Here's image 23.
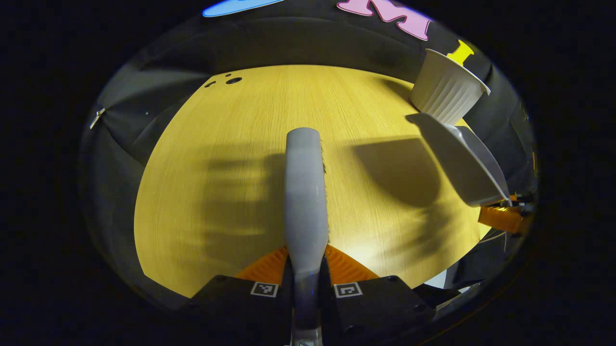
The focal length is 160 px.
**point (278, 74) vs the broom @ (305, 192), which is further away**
point (278, 74)

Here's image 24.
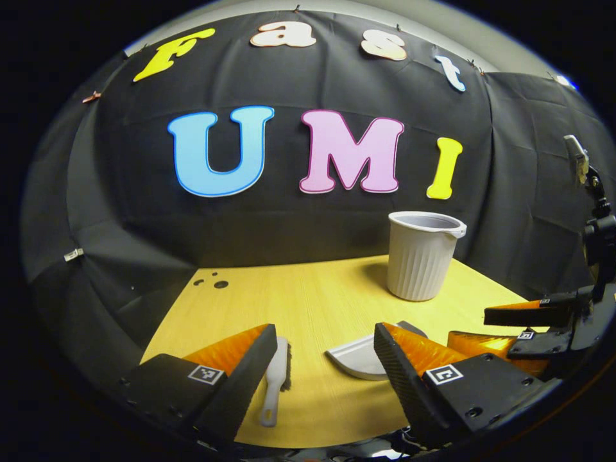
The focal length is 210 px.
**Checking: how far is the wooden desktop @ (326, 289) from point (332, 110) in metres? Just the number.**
0.485

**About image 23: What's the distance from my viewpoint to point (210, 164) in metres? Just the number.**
0.216

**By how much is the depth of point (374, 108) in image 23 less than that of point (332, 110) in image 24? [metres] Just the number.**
0.096

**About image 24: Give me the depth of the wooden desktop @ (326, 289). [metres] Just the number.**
0.475

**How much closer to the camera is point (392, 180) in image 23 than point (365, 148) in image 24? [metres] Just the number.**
0.235

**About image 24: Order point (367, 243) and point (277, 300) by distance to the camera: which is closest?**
point (277, 300)

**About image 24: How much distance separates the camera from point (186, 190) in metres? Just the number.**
0.430

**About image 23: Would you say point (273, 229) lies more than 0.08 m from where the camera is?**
yes

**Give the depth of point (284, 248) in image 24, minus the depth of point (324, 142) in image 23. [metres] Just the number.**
0.305

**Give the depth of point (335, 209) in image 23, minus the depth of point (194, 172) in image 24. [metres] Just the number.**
-0.224

